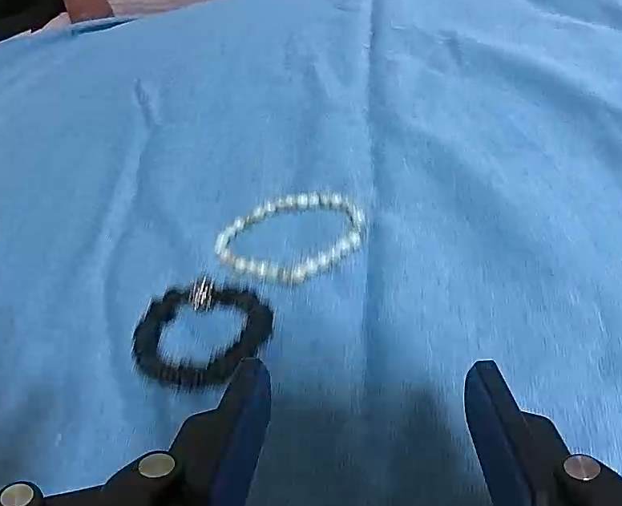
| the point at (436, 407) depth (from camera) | 15.8 centimeters. |
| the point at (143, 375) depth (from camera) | 19.5 centimeters. |
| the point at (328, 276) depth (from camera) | 20.6 centimeters. |
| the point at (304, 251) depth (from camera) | 21.8 centimeters. |
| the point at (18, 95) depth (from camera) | 44.7 centimeters. |
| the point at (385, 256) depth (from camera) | 20.5 centimeters. |
